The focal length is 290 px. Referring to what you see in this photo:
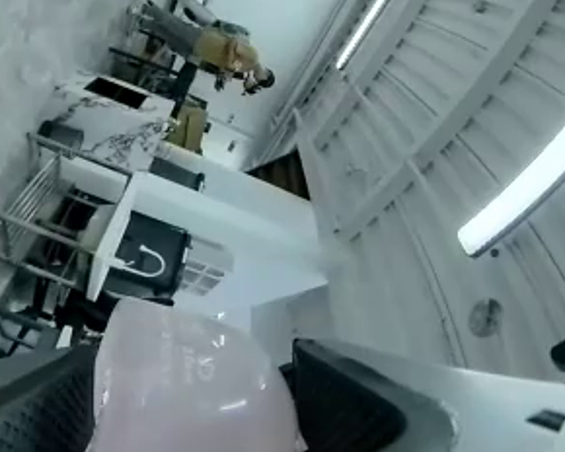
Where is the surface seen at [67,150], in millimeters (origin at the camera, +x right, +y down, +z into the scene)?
(-1343, -477, 1500)

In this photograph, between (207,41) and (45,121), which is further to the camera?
(207,41)

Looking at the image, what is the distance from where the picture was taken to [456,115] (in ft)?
7.52

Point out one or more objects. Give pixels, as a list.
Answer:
- small container (184,415)

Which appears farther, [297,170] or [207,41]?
[297,170]

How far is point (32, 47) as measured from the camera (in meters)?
1.00

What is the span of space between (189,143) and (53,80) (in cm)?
191.5

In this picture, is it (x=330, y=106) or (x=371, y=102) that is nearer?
(x=371, y=102)

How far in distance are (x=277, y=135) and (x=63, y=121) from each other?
4236 millimetres

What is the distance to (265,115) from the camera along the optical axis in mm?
5577

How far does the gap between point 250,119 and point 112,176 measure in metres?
4.17

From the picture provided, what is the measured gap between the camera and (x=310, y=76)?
490.9 centimetres

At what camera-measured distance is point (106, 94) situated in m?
1.70

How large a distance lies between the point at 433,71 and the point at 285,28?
2.77 metres

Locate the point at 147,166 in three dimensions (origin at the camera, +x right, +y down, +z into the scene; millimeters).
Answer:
(-991, -444, 2000)

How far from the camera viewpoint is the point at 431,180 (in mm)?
2577

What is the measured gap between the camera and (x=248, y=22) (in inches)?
169.32

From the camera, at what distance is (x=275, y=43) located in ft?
15.17
